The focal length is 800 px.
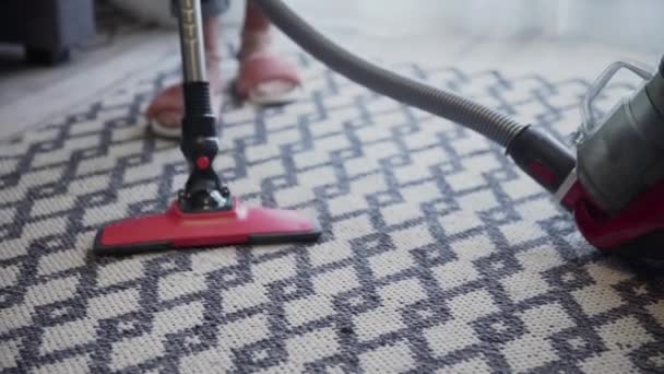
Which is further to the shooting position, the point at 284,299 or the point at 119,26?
the point at 119,26

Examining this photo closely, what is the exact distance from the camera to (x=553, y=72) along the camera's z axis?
1730 millimetres

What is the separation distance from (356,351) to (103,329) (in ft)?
0.96

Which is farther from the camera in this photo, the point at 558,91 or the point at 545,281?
the point at 558,91

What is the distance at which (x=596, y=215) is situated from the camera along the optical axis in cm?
103

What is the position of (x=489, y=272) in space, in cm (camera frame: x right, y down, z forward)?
(20, 11, 103)

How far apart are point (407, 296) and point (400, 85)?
0.36m

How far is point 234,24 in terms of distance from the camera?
2.11m

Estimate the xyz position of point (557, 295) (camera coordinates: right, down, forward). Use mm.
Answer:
(278, 134, 986)

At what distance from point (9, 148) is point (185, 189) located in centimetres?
48

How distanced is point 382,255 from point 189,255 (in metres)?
0.26

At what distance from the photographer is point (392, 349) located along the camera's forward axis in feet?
2.91

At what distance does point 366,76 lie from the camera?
49.5 inches

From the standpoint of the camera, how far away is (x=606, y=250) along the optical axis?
1040mm

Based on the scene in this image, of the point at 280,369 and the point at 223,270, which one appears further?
the point at 223,270

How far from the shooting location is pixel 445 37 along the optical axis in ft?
6.54

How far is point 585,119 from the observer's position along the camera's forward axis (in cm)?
105

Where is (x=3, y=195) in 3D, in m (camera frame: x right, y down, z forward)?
(-0.51, 0.01, 1.23)

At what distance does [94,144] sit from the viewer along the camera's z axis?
4.64 feet

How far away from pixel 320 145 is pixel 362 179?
0.15 metres

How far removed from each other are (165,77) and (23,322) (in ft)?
2.95

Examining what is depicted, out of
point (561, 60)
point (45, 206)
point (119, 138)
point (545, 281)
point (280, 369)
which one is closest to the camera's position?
point (280, 369)

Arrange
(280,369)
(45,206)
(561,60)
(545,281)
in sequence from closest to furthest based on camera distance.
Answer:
(280,369) → (545,281) → (45,206) → (561,60)
